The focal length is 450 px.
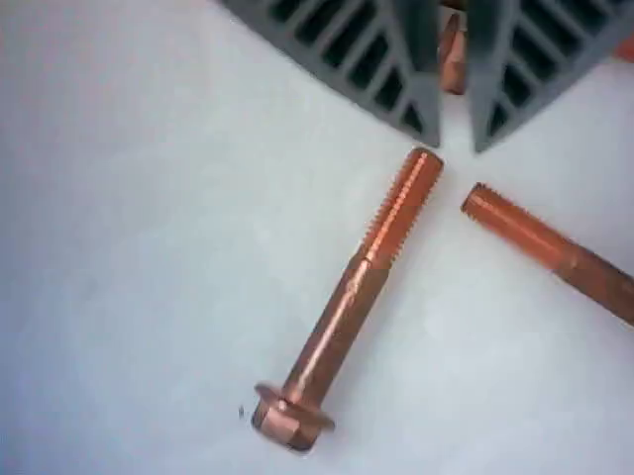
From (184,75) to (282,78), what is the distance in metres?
0.044

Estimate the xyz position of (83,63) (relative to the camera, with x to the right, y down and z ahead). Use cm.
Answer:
(-10.4, -7.8, 20.1)

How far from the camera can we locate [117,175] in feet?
0.671

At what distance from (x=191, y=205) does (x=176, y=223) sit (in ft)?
0.035

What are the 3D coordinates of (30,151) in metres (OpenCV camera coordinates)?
(-0.129, -0.039, 0.202)

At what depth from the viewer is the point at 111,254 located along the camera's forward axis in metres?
0.206

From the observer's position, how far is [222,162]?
207mm

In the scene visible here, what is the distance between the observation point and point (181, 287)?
0.208 m

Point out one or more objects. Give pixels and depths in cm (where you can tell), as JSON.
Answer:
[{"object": "white mat", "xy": [149, 247], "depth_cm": 20.6}, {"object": "long bolt", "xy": [348, 308]}]

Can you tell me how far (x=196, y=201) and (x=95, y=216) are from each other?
0.151ft

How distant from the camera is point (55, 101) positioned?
20.1cm

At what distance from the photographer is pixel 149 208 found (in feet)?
0.673

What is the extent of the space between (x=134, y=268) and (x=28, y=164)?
6.6cm

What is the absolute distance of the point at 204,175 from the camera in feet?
0.678

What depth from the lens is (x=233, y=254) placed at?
0.678ft
